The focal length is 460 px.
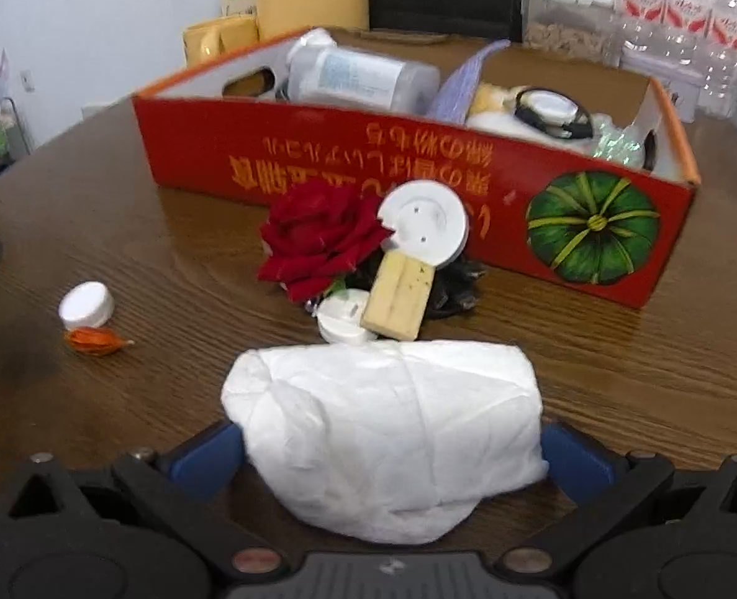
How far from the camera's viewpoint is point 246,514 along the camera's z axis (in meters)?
0.132

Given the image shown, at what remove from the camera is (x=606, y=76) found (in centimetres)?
31.0

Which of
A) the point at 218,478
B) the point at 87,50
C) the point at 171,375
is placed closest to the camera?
the point at 218,478

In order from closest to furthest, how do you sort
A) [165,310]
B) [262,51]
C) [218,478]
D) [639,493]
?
[639,493] → [218,478] → [165,310] → [262,51]

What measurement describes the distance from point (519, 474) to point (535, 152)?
12.2 cm

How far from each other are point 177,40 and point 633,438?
1.070 meters

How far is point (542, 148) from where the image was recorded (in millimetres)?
168

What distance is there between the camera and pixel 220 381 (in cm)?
17.6

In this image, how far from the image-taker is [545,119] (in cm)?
22.7

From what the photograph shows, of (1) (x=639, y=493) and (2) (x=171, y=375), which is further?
(2) (x=171, y=375)

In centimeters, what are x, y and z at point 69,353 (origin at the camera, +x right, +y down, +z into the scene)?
(-14.6, 2.5, 19.0)

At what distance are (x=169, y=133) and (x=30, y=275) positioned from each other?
0.129 meters

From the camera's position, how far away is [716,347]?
0.175m

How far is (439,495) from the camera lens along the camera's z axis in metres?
0.117

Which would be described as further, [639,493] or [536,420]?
[536,420]

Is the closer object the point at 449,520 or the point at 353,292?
the point at 449,520

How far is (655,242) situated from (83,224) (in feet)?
1.124

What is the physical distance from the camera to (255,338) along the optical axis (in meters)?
0.192

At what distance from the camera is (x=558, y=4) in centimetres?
41.8

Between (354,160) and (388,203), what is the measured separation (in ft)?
0.104

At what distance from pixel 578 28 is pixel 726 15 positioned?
0.742 feet

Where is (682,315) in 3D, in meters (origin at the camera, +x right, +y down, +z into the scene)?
(0.156, 0.007, 0.192)

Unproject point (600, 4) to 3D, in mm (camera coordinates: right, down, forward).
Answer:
(251, -333, 389)
